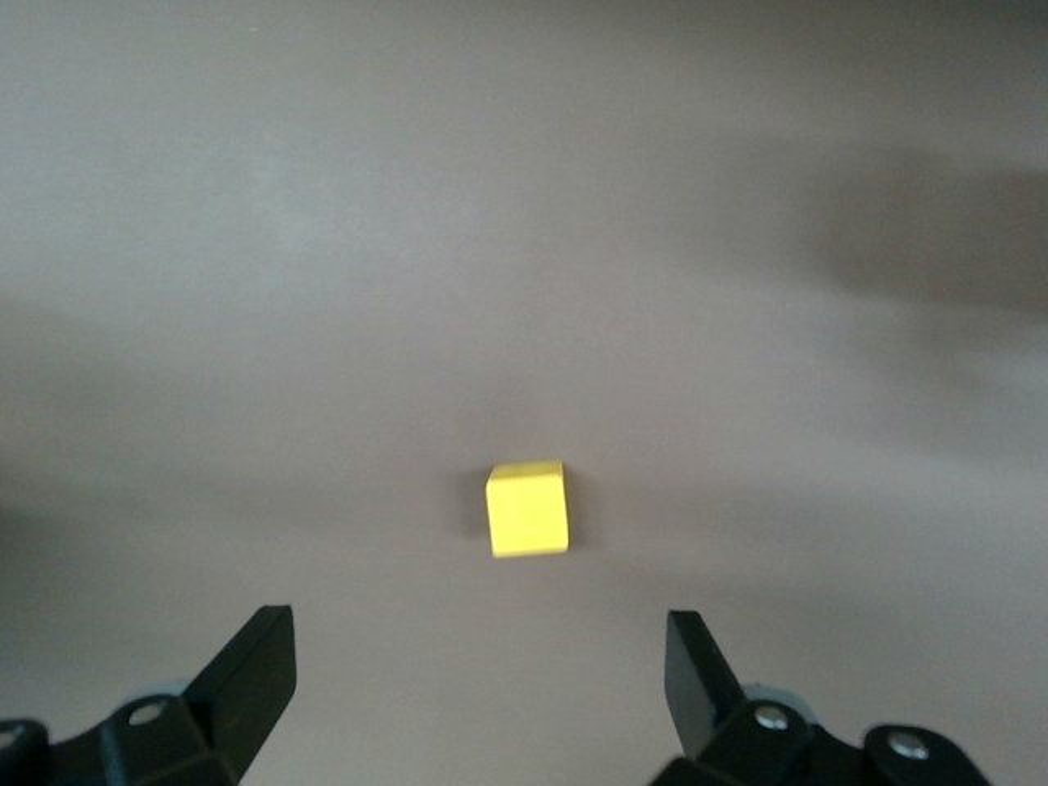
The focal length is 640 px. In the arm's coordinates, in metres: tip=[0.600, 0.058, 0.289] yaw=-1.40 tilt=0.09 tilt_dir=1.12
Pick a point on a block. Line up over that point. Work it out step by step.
Block: at (526, 492)
Going straight down, the gripper lands at: (537, 452)
Gap right in the picture ≈ -0.005 m
Gap up in the picture ≈ -0.019 m
Picture right, in the arm's axes = (cos(yaw), sin(yaw)) = (cos(-1.40), sin(-1.40)) = (0.170, -0.985)
Picture up, in the arm's axes = (-sin(yaw), cos(yaw)) = (0.985, 0.170)
Move = gap right × picture right + gap up × picture up = -0.005 × (0.170, -0.985) + (-0.019) × (0.985, 0.170) = (-0.020, 0.002) m
Goal = tip + move = (0.600, 0.058) + (-0.020, 0.002) = (0.580, 0.060) m
Length of the move = √((-0.020)² + 0.002²) = 0.02010 m
Lined up before moving (within 0.02 m)? 0.02010 ≥ 0.02, so no
